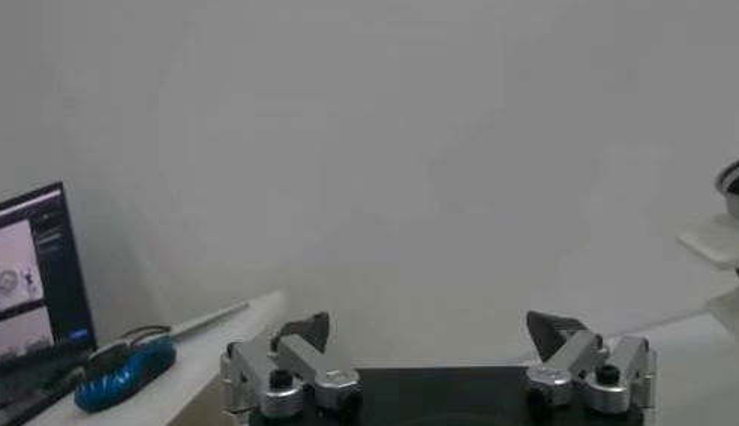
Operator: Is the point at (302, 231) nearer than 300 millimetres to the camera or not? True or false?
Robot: false
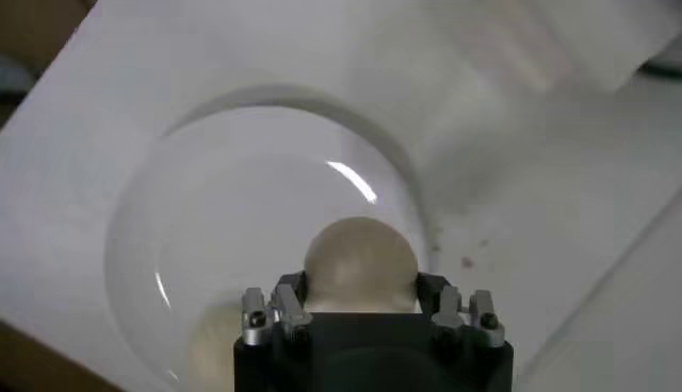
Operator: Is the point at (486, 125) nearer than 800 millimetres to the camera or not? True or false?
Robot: true
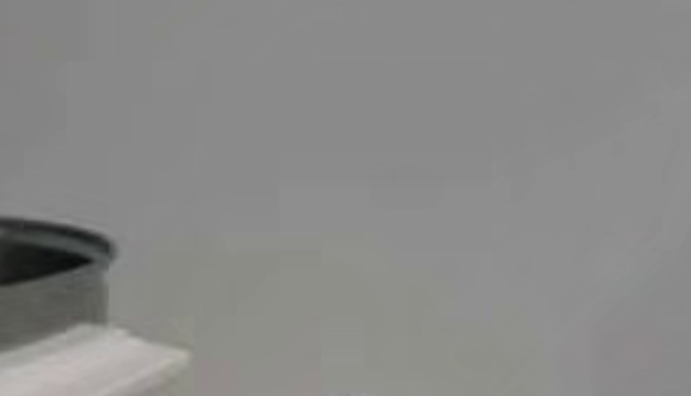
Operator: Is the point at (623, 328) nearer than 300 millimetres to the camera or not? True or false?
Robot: false
